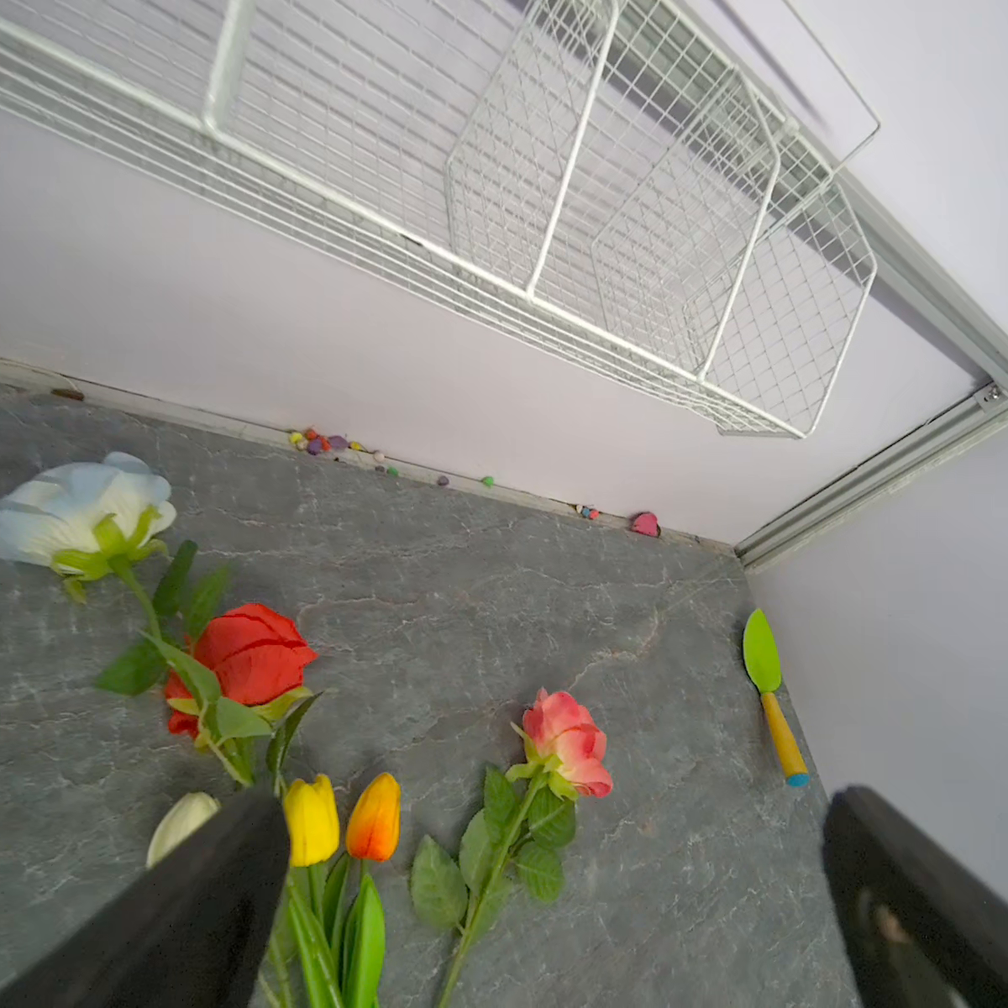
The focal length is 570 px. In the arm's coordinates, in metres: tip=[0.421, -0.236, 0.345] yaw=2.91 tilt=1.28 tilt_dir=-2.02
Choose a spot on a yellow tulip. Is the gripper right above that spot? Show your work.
Yellow tulip: at (312, 803)
Where the gripper would land: (182, 971)
Error right in the image ≈ 0.035 m
Error up in the image ≈ 0.072 m
Image right, in the arm's axes = (cos(yaw), sin(yaw)) = (cos(2.91), sin(2.91)) = (-0.973, 0.230)
Image up, in the arm's axes = (-sin(yaw), cos(yaw)) = (-0.230, -0.973)
Move = error right · image right + error up · image up = 0.035 · (-0.973, 0.230) + 0.072 · (-0.230, -0.973) = (-0.051, -0.062) m
Goal = tip + move = (0.421, -0.236) + (-0.051, -0.062) = (0.370, -0.298) m
Distance to move = √((-0.051)² + (-0.062)²) = 0.080 m
Lined up (within 0.02 m)? 0.080 ≥ 0.02, so no
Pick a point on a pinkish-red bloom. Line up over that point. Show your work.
Pinkish-red bloom: at (558, 722)
Where the gripper would land: (182, 971)
Error right in the image ≈ 0.204 m
Error up in the image ≈ 0.150 m
Image right, in the arm's axes = (cos(yaw), sin(yaw)) = (cos(2.91), sin(2.91)) = (-0.973, 0.230)
Image up, in the arm's axes = (-sin(yaw), cos(yaw)) = (-0.230, -0.973)
Move = error right · image right + error up · image up = 0.204 · (-0.973, 0.230) + 0.150 · (-0.230, -0.973) = (-0.233, -0.099) m
Goal = tip + move = (0.421, -0.236) + (-0.233, -0.099) = (0.188, -0.335) m
Distance to move = √((-0.233)² + (-0.099)²) = 0.253 m
Already lined up (within 0.02 m)? 0.253 ≥ 0.02, so no
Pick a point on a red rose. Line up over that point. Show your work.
Red rose: at (255, 653)
Where the gripper would land: (182, 971)
Error right in the image ≈ -0.023 m (measured in the arm's xy plane; from this camera angle, the point appears right of the landing spot)
Error up in the image ≈ 0.137 m
Image right, in the arm's axes = (cos(yaw), sin(yaw)) = (cos(2.91), sin(2.91)) = (-0.973, 0.230)
Image up, in the arm's axes = (-sin(yaw), cos(yaw)) = (-0.230, -0.973)
Move = error right · image right + error up · image up = -0.023 · (-0.973, 0.230) + 0.137 · (-0.230, -0.973) = (-0.009, -0.139) m
Goal = tip + move = (0.421, -0.236) + (-0.009, -0.139) = (0.412, -0.375) m
Distance to move = √((-0.009)² + (-0.139)²) = 0.139 m
Already lined up (within 0.02 m)? 0.139 ≥ 0.02, so no
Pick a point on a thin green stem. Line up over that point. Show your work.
Thin green stem: at (513, 831)
Where the gripper would land: (182, 971)
Error right in the image ≈ 0.187 m
Error up in the image ≈ 0.082 m
Image right, in the arm's axes = (cos(yaw), sin(yaw)) = (cos(2.91), sin(2.91)) = (-0.973, 0.230)
Image up, in the arm's axes = (-sin(yaw), cos(yaw)) = (-0.230, -0.973)
Move = error right · image right + error up · image up = 0.187 · (-0.973, 0.230) + 0.082 · (-0.230, -0.973) = (-0.201, -0.037) m
Goal = tip + move = (0.421, -0.236) + (-0.201, -0.037) = (0.220, -0.273) m
Distance to move = √((-0.201)² + (-0.037)²) = 0.204 m
Already lined up (within 0.02 m)? 0.204 ≥ 0.02, so no
